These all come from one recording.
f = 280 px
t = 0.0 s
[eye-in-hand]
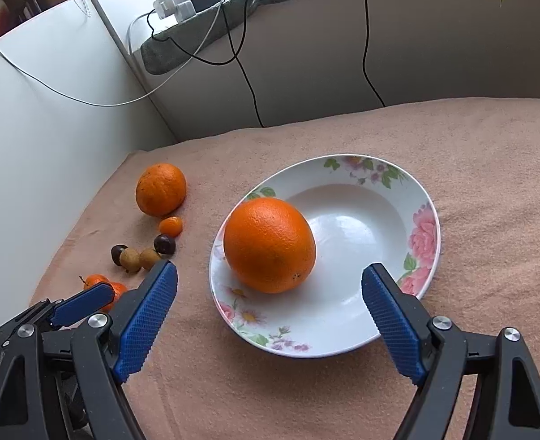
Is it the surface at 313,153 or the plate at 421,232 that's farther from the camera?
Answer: the surface at 313,153
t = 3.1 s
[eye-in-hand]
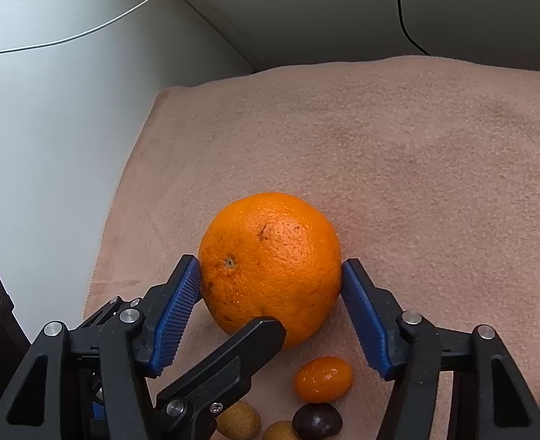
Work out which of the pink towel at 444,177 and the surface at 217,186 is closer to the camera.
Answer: the pink towel at 444,177
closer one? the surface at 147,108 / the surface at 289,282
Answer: the surface at 289,282
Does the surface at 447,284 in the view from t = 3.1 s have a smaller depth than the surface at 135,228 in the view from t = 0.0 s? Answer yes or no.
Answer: yes
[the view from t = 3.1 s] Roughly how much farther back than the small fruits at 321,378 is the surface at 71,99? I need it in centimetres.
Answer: about 9.6cm
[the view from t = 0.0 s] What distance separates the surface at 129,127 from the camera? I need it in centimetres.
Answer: about 53.7cm
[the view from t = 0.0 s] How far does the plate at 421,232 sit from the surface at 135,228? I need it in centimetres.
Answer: about 34.6cm
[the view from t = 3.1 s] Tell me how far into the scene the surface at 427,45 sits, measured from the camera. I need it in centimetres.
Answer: about 23.1cm
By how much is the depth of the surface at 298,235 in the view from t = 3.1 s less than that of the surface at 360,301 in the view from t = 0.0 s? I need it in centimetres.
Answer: 7.2cm
